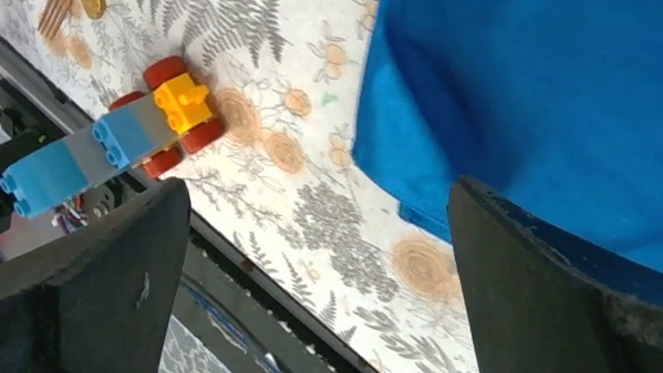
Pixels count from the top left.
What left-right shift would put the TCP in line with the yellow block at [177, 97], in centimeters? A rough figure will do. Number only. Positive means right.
-9
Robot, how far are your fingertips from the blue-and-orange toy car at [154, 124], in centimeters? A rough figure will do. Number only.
22
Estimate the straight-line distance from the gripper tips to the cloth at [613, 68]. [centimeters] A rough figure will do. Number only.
13
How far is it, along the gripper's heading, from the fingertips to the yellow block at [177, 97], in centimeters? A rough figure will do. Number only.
15
